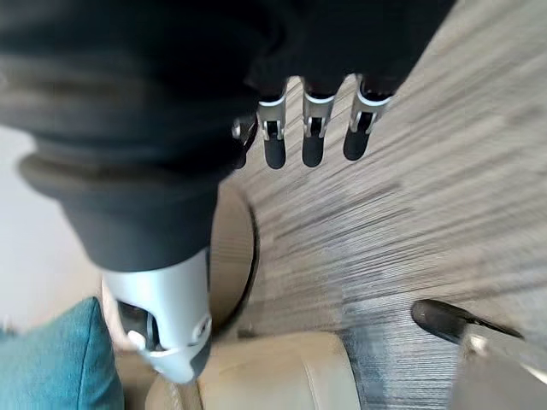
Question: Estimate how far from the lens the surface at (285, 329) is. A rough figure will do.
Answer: The depth is 0.72 metres.

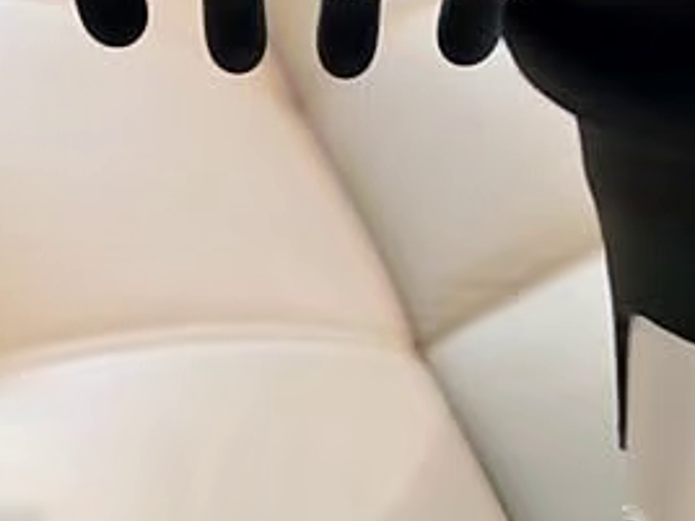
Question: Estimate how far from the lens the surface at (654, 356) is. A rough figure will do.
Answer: The depth is 0.07 metres.

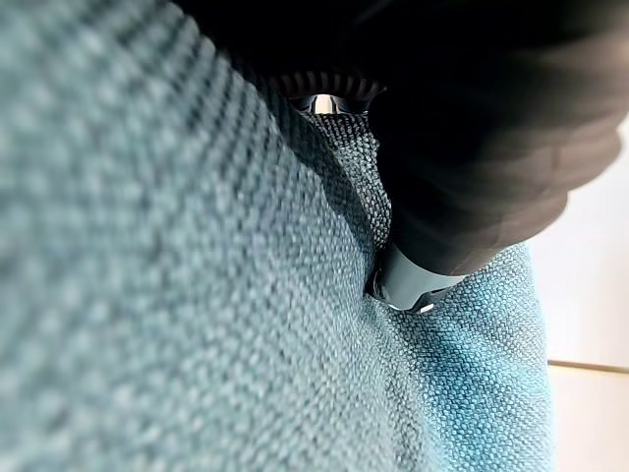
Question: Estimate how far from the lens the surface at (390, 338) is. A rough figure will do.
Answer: The depth is 0.10 metres.

